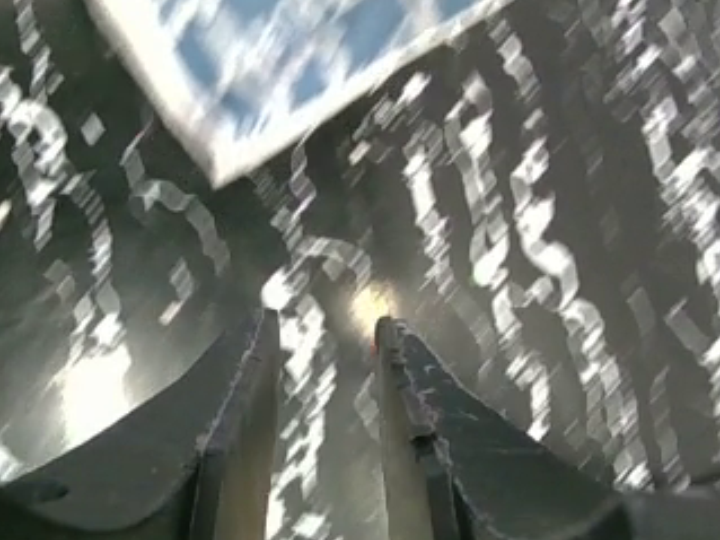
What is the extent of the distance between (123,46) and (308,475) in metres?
0.232

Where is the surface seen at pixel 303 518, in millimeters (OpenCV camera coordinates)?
(-28, 122, 441)

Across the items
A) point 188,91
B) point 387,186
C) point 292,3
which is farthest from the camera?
point 387,186

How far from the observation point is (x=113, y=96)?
16.60 inches

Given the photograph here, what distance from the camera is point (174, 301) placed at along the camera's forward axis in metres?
0.424

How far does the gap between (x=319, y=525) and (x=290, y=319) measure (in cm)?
10.3

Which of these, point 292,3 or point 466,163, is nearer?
point 292,3

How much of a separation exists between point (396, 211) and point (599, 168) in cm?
15.4

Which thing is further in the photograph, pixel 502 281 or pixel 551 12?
pixel 551 12

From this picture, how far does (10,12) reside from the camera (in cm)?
40.4

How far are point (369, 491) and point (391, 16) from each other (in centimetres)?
24.9

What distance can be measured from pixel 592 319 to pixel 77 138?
1.041 ft

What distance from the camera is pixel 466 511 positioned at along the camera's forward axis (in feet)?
0.285

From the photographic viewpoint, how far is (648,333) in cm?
56.0

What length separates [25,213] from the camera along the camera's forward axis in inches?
15.61

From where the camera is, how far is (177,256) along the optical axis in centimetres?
42.7

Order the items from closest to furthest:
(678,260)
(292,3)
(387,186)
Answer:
(292,3) → (387,186) → (678,260)

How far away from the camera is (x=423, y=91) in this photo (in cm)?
50.4

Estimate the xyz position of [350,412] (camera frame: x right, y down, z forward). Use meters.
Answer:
(-0.005, 0.073, 0.460)

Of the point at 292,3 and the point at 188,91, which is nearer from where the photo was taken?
the point at 188,91

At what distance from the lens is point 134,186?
1.382ft

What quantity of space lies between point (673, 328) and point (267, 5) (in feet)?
1.083

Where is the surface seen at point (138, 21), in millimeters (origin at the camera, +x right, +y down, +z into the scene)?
(-100, -112, 387)
